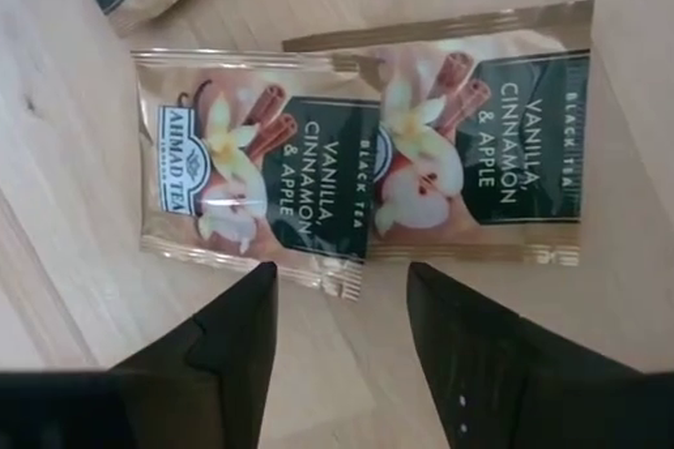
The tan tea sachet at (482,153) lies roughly 4.9cm from the fingertips.
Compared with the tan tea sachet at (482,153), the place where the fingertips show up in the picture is lower.
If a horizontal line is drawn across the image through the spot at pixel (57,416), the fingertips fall above it.
